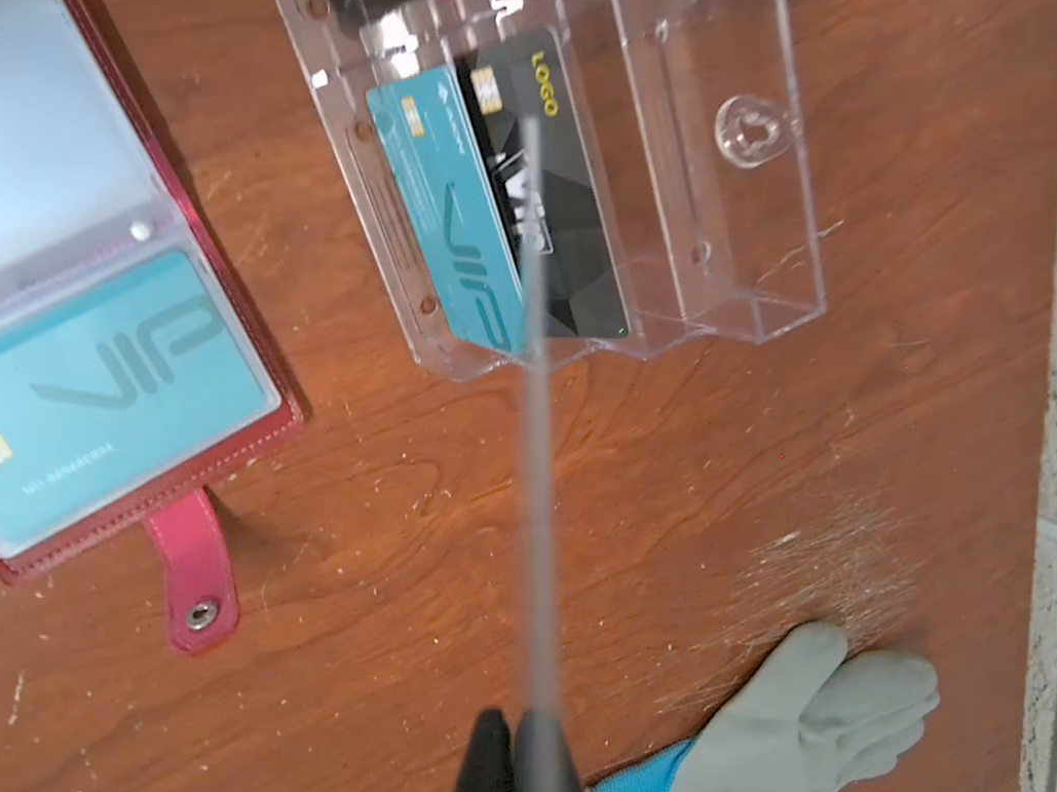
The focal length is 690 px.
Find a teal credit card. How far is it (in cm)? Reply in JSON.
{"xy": [51, 420], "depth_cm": 21.3}
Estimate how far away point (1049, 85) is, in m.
0.358
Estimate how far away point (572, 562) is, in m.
0.317
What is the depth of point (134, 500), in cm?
23.0
